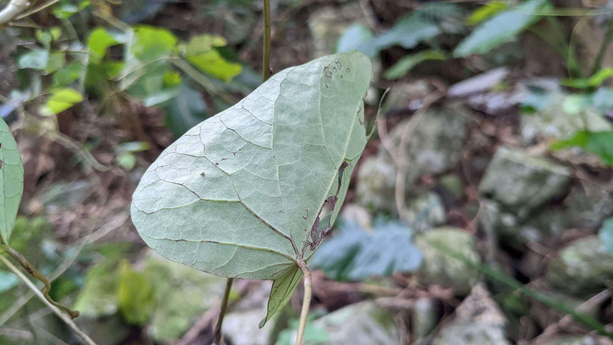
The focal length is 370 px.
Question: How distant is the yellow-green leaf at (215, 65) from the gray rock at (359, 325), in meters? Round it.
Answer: Best guess: 0.37 meters.

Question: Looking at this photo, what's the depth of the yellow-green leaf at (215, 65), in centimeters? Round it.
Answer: Close to 28 centimeters.

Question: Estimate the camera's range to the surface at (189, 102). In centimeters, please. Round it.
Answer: Maybe 45 centimeters.

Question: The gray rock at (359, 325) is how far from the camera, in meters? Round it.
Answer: Close to 0.47 meters.

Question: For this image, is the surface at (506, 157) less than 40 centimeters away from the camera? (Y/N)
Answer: N.

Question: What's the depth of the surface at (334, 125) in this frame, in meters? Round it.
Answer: Around 0.16 meters.

